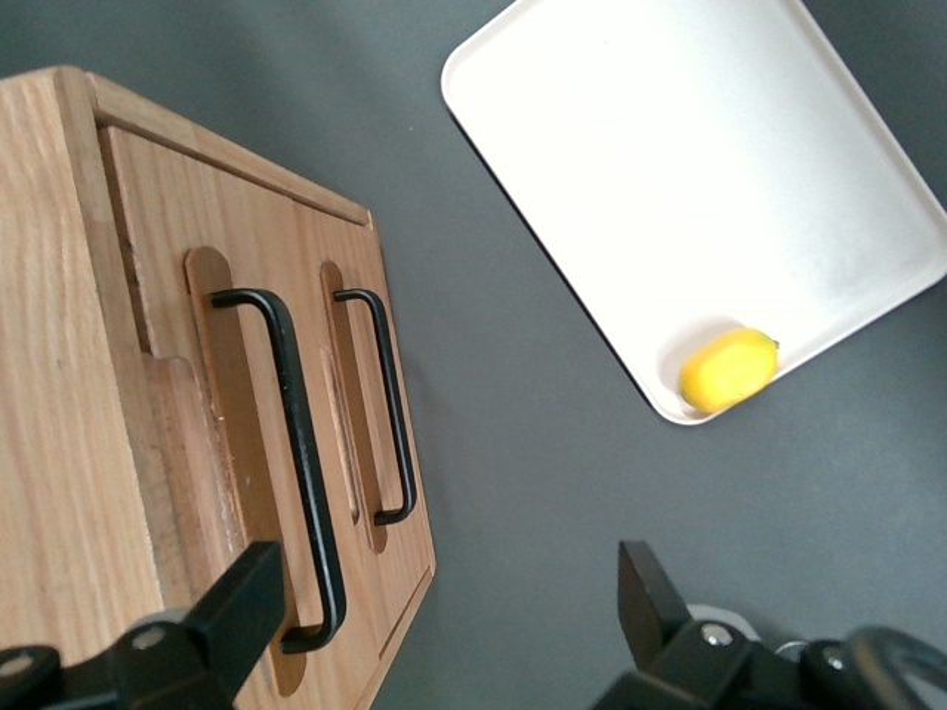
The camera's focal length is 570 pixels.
How wide should I open the fingers to get around the yellow fruit (inches)? No need to be exact.
=> About 2 in across.
Please compute the straight-line distance between the yellow fruit located at (734, 366) and the black handle located at (301, 639). Give it in inches. No need to be exact.
=> The distance is about 14 in.
What's the physical length of the yellow fruit (inches)? No need to be exact.
=> Maybe 3 in.
